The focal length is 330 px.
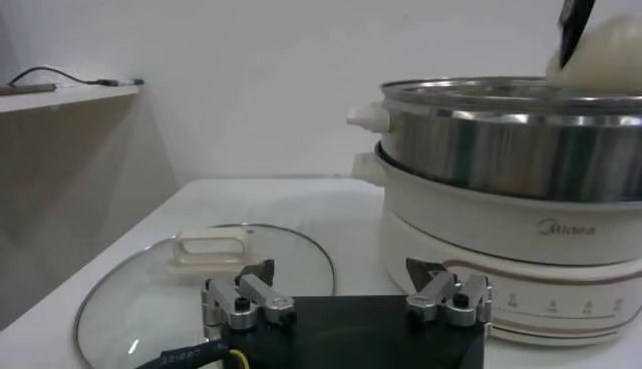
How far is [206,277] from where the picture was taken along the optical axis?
0.41 metres

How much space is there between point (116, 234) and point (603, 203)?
95.0cm

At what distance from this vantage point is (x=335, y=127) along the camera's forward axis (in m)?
0.70

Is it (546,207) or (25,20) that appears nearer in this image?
(546,207)

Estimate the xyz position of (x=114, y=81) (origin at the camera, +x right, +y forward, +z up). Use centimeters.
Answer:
(-41.4, 64.6, 21.0)

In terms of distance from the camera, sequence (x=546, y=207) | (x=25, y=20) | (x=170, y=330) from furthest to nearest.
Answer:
(x=25, y=20)
(x=170, y=330)
(x=546, y=207)

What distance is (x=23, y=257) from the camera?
879mm

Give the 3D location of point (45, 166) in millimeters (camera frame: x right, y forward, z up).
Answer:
(-661, 773, 49)

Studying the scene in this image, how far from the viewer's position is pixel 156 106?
708 millimetres

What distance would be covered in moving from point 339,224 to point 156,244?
27.7cm

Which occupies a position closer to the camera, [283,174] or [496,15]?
[496,15]

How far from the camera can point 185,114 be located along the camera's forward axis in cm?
71.1

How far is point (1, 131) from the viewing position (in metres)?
0.74

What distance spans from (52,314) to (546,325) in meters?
0.49

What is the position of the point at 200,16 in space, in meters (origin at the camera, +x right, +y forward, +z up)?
(-0.242, 0.637, 0.333)

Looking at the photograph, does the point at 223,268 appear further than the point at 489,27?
No

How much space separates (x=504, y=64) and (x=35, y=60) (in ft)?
3.15

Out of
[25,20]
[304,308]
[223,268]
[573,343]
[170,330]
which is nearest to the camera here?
[304,308]

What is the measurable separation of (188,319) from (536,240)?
0.33 m

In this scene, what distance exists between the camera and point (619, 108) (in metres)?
0.21

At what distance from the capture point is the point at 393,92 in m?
0.31

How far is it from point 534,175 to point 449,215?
0.07 m

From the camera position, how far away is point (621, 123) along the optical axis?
0.688 feet
